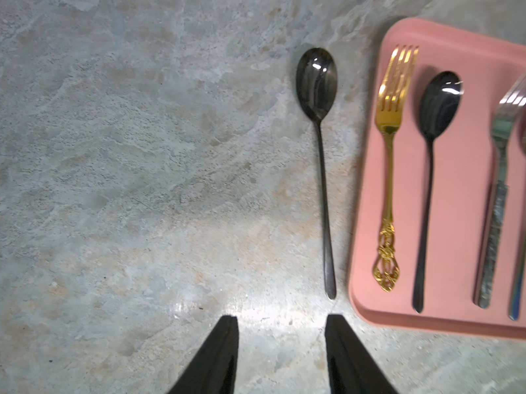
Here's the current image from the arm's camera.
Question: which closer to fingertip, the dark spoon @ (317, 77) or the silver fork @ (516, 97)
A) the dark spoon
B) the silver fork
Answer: A) the dark spoon

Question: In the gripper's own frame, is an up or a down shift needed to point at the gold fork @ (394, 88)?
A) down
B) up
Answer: B) up

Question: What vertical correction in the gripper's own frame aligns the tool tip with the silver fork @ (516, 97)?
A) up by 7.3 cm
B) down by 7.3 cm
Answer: A) up by 7.3 cm

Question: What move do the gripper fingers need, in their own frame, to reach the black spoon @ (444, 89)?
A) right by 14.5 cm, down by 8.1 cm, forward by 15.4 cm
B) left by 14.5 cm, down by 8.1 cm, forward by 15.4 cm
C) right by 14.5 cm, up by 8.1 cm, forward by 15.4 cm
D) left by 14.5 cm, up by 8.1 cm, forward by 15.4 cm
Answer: C) right by 14.5 cm, up by 8.1 cm, forward by 15.4 cm

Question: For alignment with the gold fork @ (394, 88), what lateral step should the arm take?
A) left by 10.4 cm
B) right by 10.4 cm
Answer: B) right by 10.4 cm

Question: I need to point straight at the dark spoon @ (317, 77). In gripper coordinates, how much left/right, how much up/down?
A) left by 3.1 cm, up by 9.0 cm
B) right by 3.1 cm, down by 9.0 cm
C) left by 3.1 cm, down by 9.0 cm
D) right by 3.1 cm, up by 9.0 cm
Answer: D) right by 3.1 cm, up by 9.0 cm

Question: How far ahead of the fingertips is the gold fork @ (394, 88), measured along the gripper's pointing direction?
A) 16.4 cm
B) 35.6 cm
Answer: A) 16.4 cm

